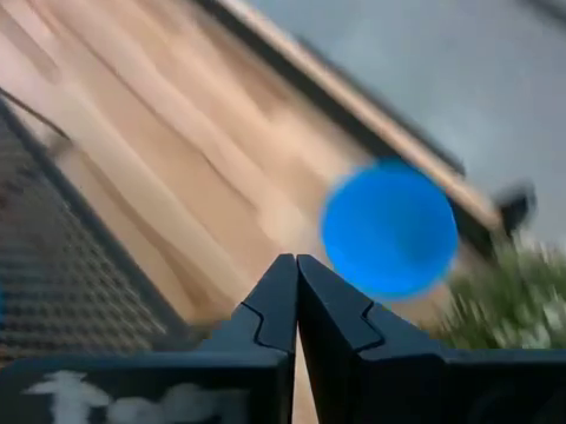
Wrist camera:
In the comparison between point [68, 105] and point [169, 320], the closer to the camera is point [169, 320].
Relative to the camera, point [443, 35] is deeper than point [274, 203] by 947 millimeters.
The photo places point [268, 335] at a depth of 64 millimeters.
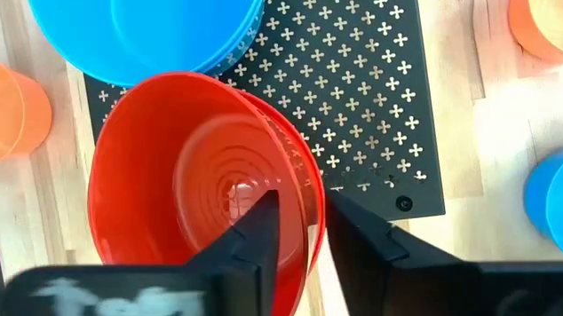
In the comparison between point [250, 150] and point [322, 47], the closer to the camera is point [250, 150].
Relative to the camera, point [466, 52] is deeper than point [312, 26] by 111 millimeters.
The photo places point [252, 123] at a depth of 130 millimeters.
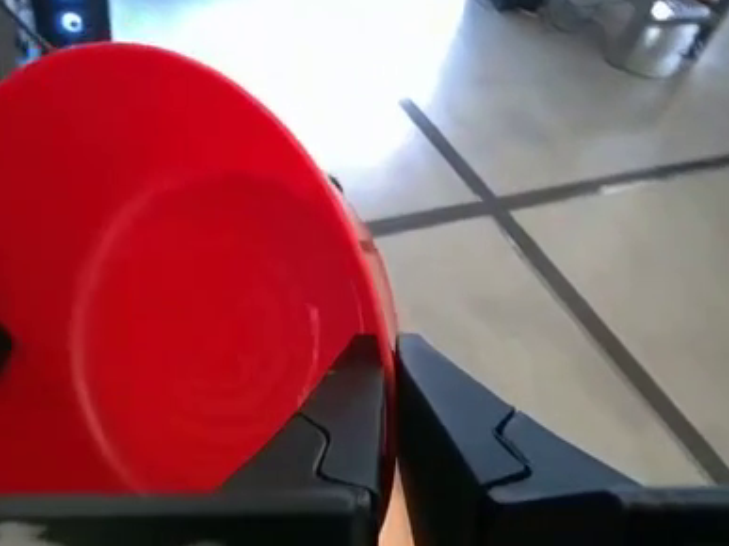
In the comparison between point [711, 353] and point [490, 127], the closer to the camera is point [711, 353].
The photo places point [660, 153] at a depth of 2590 millimeters.
